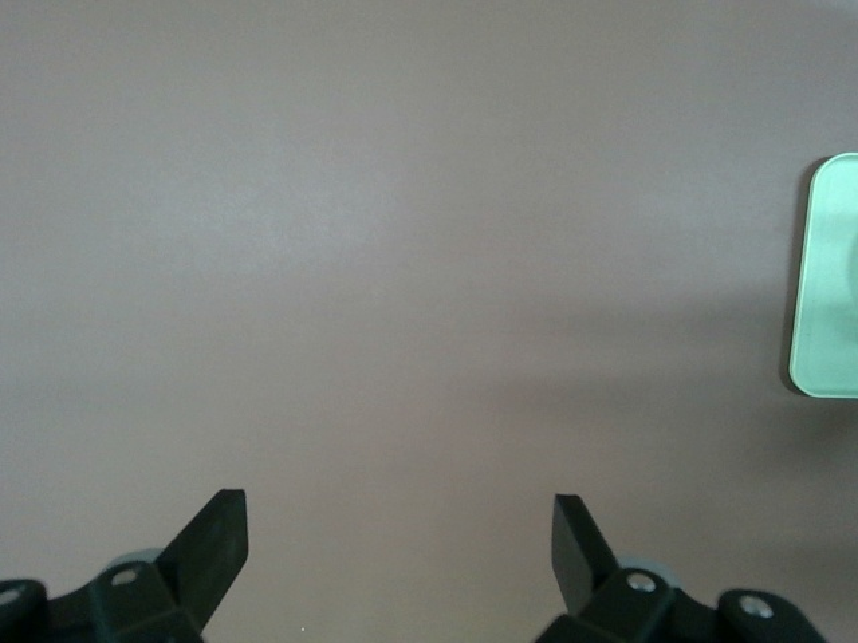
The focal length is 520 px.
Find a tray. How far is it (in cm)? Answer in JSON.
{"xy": [825, 287], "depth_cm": 56.9}
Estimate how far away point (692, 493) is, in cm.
60.6
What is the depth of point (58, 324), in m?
0.606
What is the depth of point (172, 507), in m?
0.630
